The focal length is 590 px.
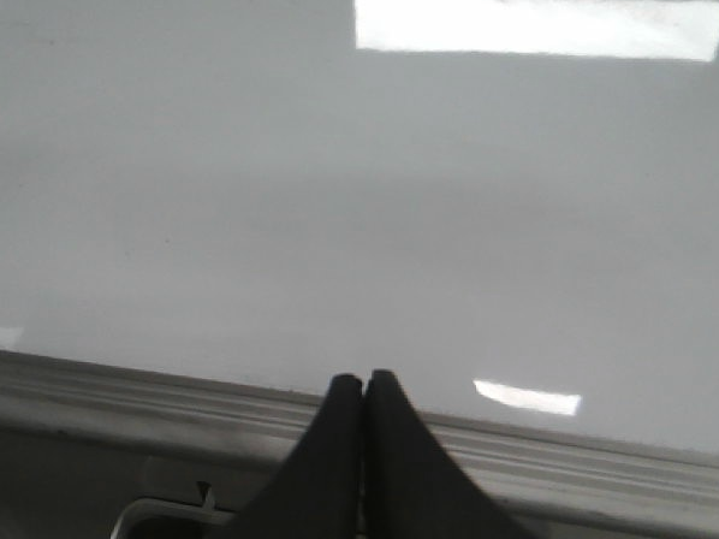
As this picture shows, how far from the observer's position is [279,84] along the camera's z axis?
16.8 cm

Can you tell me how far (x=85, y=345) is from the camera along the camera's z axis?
171mm

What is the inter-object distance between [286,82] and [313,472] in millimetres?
121

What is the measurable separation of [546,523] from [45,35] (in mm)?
198

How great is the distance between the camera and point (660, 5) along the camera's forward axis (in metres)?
0.157

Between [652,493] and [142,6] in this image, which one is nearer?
[652,493]

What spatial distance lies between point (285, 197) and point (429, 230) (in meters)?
0.042

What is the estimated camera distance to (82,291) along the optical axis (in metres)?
0.172

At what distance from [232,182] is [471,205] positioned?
68 mm

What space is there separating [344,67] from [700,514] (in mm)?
151

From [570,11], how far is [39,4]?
15.4 cm

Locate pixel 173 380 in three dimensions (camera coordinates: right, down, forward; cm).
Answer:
(-5.2, 3.1, 16.9)

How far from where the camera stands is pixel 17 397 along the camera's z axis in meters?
0.169

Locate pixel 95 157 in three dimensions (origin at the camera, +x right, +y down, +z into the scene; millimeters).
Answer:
(-77, -33, 173)

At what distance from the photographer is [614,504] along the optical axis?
15.2 centimetres

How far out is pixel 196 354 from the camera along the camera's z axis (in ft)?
0.552

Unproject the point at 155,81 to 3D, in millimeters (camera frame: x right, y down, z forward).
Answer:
(-59, -55, 172)

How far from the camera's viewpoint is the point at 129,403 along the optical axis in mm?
168

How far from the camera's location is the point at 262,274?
0.167 m
